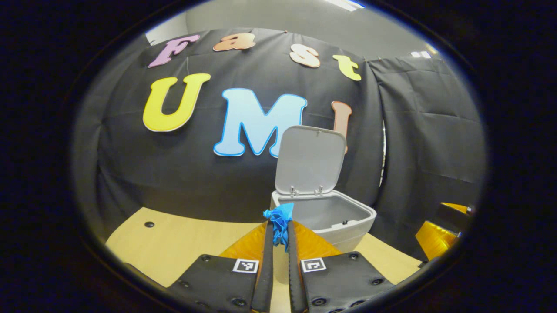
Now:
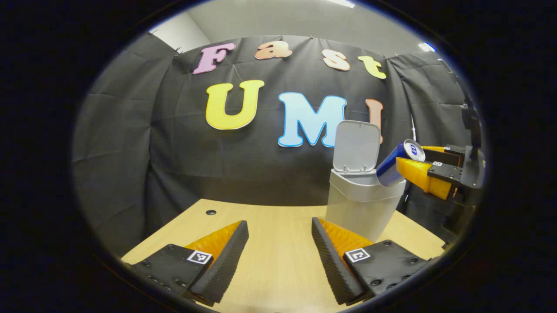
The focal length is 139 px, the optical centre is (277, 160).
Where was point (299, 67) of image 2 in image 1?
[258, 60]
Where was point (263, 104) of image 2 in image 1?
[205, 101]
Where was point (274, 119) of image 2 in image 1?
[214, 120]
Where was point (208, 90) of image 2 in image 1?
[152, 85]
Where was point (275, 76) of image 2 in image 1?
[227, 69]
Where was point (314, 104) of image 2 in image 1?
[265, 104]
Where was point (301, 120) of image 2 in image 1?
[245, 123]
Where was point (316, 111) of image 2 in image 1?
[266, 112]
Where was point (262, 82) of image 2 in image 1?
[208, 76]
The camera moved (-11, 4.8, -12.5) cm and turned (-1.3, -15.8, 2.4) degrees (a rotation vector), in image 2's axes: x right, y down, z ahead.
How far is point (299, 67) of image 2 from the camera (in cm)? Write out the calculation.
Match in image 1: (258, 60)
Lens distortion: too large to triangulate
Estimated depth ≈ 64.1 cm
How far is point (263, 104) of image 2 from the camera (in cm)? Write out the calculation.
Match in image 1: (205, 101)
Lens distortion: too large to triangulate
Estimated depth ≈ 67.6 cm
